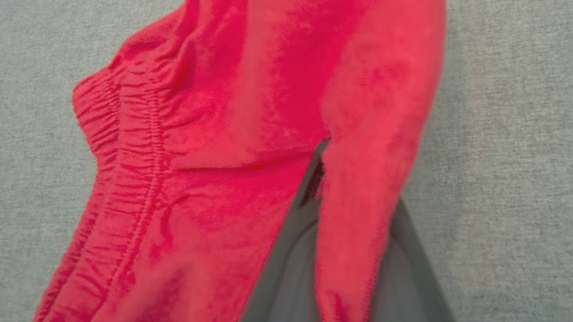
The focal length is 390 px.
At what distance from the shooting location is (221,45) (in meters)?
0.13

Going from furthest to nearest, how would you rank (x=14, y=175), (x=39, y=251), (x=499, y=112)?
(x=14, y=175)
(x=39, y=251)
(x=499, y=112)

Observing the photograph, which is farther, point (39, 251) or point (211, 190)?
point (39, 251)

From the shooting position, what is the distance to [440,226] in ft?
0.48

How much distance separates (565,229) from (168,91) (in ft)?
0.49

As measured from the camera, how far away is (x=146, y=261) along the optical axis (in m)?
0.14

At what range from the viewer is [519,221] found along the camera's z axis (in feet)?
0.45

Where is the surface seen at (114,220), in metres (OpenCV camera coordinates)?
(-0.058, 0.020, 0.142)

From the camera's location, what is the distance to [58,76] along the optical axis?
0.799ft

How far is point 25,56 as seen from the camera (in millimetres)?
262

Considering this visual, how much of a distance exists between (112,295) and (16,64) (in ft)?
0.67

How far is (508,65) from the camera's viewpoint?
0.15m

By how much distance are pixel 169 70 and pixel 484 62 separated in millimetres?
128

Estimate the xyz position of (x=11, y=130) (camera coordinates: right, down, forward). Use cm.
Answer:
(-16.4, -1.9, 24.5)

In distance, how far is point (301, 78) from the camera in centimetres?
10.4

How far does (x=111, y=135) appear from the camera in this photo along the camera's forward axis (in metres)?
0.15

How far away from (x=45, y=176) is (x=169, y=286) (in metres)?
0.14

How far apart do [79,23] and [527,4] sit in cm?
26.1

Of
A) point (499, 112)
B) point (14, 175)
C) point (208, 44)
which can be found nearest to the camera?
point (208, 44)

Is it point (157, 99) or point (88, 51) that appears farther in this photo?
point (88, 51)

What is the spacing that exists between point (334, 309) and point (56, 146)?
21.0 centimetres

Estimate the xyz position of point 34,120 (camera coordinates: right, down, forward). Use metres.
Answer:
(-0.148, -0.025, 0.240)

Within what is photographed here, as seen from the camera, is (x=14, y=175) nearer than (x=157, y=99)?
No
